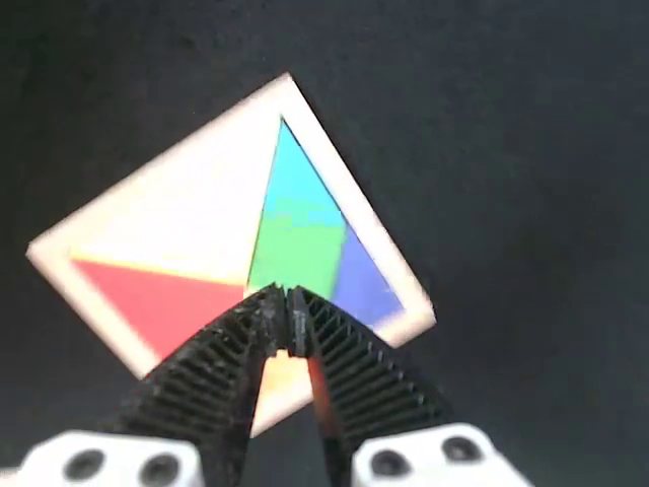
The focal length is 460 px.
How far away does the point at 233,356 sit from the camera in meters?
0.099

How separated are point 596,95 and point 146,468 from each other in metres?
0.220

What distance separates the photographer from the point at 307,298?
0.124 metres

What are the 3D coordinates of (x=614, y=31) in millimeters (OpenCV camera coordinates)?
(126, -87, 196)

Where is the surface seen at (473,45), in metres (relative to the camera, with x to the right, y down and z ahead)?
(0.063, -0.078, 0.189)

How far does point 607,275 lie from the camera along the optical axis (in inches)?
8.92

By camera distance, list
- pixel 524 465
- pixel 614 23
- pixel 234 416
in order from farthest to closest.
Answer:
pixel 524 465
pixel 614 23
pixel 234 416

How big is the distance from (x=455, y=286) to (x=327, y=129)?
0.310 ft

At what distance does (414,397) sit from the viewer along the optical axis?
0.089 meters

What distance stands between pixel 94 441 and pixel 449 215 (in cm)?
16.7

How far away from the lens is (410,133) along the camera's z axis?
0.636ft

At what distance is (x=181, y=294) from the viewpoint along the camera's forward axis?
7.71 inches

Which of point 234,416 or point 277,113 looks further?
point 277,113

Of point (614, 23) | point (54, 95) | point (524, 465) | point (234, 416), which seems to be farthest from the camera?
point (524, 465)

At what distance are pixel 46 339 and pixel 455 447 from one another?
0.180 m

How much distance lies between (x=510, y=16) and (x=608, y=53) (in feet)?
0.160

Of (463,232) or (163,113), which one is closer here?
(163,113)

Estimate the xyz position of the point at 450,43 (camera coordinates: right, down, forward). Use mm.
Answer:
(53, -78, 187)

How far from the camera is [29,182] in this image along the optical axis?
6.97 inches

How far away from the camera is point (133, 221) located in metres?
0.186

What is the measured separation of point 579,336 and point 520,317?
0.036 meters

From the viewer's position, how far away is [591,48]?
196 millimetres

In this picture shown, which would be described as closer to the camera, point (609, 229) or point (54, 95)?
point (54, 95)
